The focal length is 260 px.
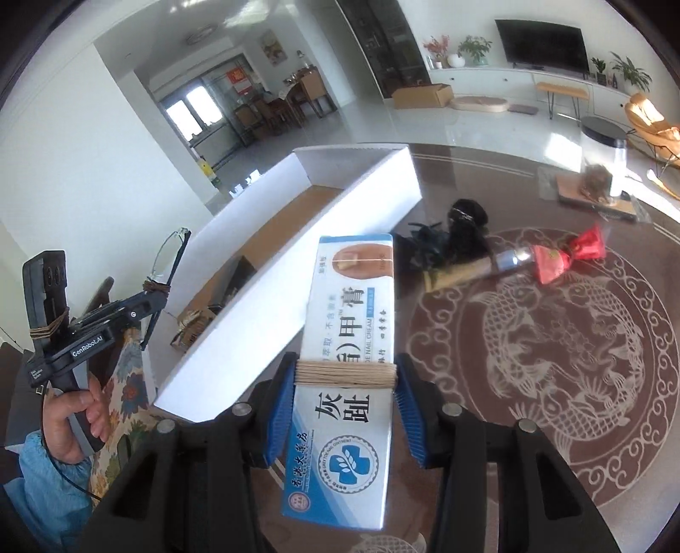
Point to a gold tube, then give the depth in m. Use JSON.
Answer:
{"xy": [471, 270], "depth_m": 0.286}

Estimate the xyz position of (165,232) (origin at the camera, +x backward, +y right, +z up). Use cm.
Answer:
(-162.2, -132.4, 44.4)

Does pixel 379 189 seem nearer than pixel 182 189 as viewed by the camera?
Yes

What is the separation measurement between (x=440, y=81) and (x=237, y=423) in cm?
318.3

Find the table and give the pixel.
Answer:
(588, 446)

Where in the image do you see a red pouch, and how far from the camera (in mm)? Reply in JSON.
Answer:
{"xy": [565, 255], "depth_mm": 224}

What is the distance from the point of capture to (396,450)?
20.9 centimetres

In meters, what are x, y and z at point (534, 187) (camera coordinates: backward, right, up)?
(-0.332, 0.322, 0.176)

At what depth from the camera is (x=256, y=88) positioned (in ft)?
12.58

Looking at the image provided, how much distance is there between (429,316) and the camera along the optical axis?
11.14 inches

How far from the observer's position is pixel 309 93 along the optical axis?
10.436 ft

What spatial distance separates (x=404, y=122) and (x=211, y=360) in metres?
2.61

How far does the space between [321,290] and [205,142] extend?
540.0 centimetres

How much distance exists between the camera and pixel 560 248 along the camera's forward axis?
25.2cm

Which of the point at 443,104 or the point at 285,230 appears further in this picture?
the point at 443,104

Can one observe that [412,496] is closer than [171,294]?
Yes

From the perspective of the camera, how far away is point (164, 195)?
59.49 inches

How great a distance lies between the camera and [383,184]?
341 millimetres

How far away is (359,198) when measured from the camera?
322 mm

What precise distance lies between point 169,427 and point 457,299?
28.9 cm
